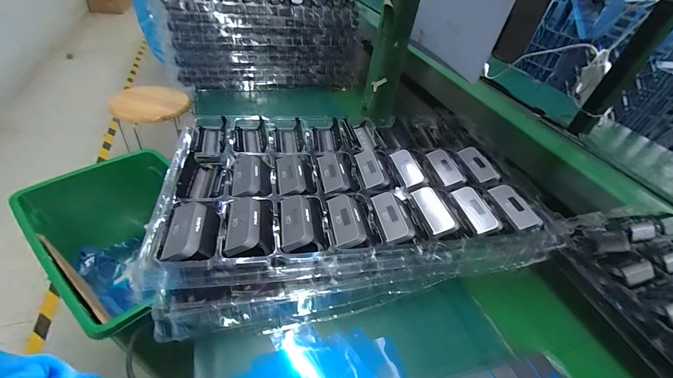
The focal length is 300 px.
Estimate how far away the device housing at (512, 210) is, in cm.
40.3
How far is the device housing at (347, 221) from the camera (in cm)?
35.9
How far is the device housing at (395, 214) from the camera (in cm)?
37.0
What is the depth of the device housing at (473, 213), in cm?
39.3
